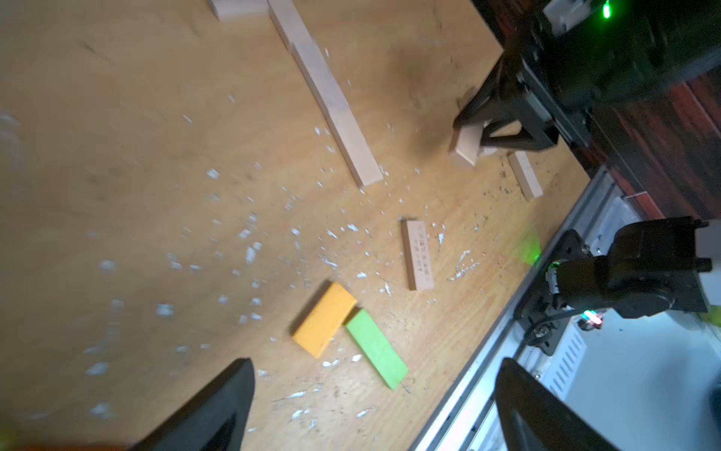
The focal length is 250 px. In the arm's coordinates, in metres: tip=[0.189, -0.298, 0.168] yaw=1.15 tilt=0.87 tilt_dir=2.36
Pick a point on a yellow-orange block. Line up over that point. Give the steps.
Yellow-orange block: pixel (323, 318)
Spot straight below the gripper: (305, 342)
Offset right in the image ≈ 0.016 m
Offset up in the image ≈ 0.019 m
Image right, in the arm's axes = (cos(yaw), sin(yaw)) = (cos(1.15), sin(1.15)) = (0.408, 0.913)
Image up, in the arm's axes = (-sin(yaw), cos(yaw)) = (-0.913, 0.408)
Move = offset right × image right + offset up × image up = 0.016 × (0.408, 0.913) + 0.019 × (-0.913, 0.408) = (-0.011, 0.022) m
Target = tip + move = (0.189, -0.298) + (-0.011, 0.022) = (0.178, -0.276) m
Distance to move = √((-0.011)² + 0.022²) = 0.025 m
Lined up already (within 0.02 m)? 0.025 ≥ 0.02, so no
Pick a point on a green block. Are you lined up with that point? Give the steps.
Green block: pixel (376, 347)
Spot straight below the gripper: (305, 342)
Offset right in the image ≈ 0.070 m
Offset up in the image ≈ -0.006 m
Image right, in the arm's axes = (cos(yaw), sin(yaw)) = (cos(1.15), sin(1.15)) = (0.408, 0.913)
Image up, in the arm's axes = (-sin(yaw), cos(yaw)) = (-0.913, 0.408)
Move = offset right × image right + offset up × image up = 0.070 × (0.408, 0.913) + (-0.006) × (-0.913, 0.408) = (0.034, 0.061) m
Target = tip + move = (0.189, -0.298) + (0.034, 0.061) = (0.223, -0.237) m
Distance to move = √(0.034² + 0.061²) = 0.070 m
Lined up (within 0.02 m)? 0.070 ≥ 0.02, so no
